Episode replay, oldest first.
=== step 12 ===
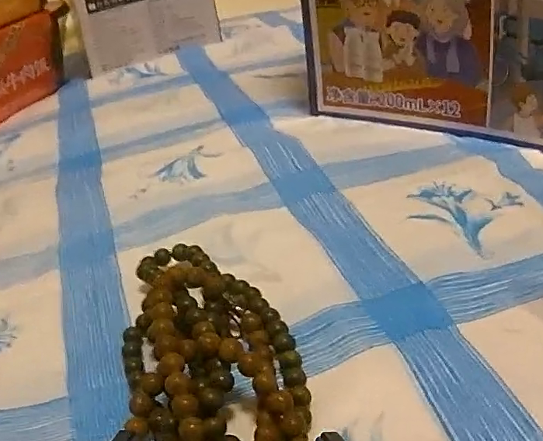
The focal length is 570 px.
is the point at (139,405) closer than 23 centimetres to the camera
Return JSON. {"value": true}
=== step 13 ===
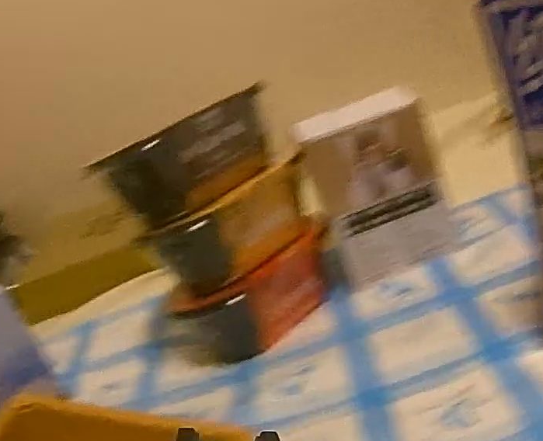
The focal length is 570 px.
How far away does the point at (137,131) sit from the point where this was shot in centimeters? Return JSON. {"value_cm": 120.0}
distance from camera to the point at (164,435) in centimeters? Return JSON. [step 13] {"value_cm": 40.8}
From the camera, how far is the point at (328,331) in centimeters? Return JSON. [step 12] {"value_cm": 21.4}
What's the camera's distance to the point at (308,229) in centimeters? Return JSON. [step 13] {"value_cm": 65.3}
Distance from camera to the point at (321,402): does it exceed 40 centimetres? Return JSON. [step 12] {"value": false}
